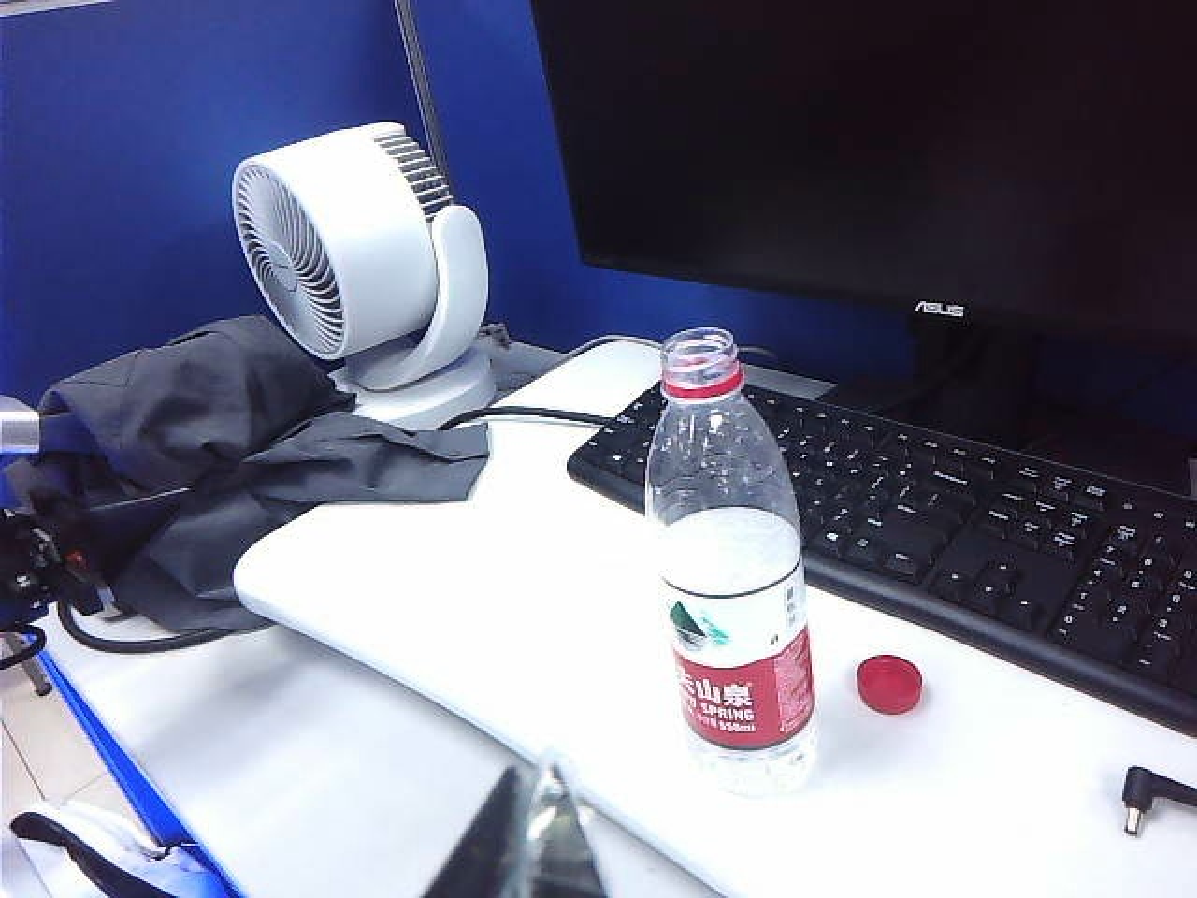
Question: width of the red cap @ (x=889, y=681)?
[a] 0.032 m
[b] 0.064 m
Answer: a

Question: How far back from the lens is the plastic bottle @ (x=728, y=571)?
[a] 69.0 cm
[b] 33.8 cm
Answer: b

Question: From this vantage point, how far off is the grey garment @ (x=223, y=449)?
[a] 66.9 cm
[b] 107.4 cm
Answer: a

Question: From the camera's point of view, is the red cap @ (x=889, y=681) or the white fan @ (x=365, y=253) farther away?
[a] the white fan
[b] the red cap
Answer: a

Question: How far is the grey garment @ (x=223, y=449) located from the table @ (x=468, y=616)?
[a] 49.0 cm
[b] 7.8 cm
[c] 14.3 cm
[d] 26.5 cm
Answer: d

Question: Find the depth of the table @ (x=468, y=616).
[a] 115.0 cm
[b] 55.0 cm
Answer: b

